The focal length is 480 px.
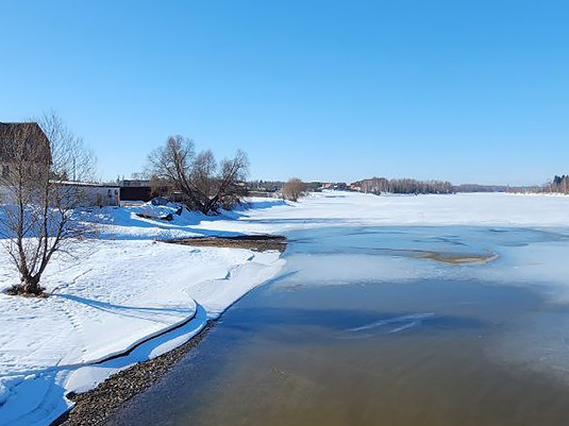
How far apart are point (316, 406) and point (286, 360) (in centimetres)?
187

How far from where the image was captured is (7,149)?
12.1 meters

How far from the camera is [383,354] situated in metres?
8.10

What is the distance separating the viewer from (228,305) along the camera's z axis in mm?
12237

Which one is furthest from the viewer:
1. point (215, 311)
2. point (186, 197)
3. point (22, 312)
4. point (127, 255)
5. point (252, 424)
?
point (186, 197)

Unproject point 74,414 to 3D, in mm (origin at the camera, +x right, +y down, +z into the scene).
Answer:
(-2623, 2595, 6194)

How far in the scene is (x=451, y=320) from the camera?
394 inches

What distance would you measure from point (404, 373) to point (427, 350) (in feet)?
3.85

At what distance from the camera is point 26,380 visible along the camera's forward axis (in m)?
6.65

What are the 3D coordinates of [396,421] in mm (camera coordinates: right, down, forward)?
(1419, 2631, 5731)

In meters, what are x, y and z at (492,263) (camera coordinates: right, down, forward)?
(8.00, 2.00, 17.36)

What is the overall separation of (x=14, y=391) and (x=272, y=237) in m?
22.4

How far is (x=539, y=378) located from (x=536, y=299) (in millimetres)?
5552

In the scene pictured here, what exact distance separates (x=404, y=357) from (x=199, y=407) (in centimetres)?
353

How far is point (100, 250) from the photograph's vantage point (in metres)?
19.3

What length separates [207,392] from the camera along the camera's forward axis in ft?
22.7

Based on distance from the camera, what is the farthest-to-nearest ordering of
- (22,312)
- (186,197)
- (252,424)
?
(186,197)
(22,312)
(252,424)

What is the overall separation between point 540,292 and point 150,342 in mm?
10051

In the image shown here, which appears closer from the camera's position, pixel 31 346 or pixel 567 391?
pixel 567 391

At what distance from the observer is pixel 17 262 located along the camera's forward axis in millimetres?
11541

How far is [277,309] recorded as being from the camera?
11.6 metres

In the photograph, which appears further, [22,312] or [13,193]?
[13,193]

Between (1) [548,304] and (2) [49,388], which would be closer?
(2) [49,388]
